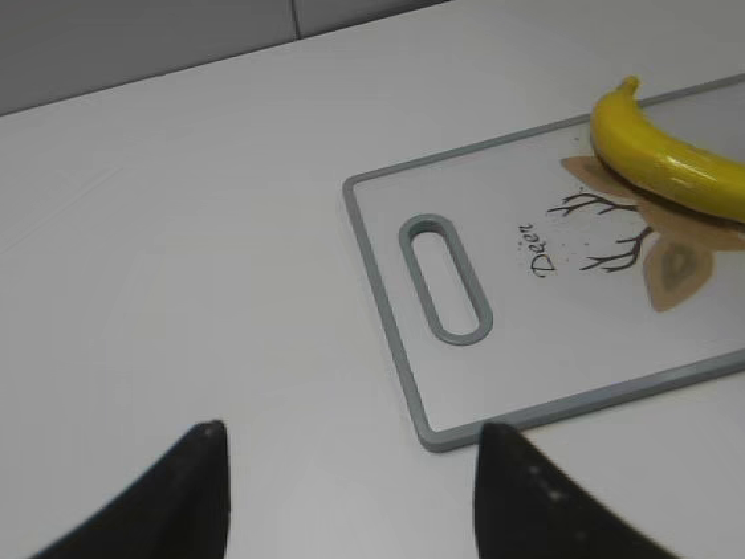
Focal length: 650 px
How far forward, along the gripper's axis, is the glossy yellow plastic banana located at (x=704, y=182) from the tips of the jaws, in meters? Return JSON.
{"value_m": 0.304}
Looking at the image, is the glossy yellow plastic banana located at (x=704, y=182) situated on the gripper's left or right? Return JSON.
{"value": "right"}
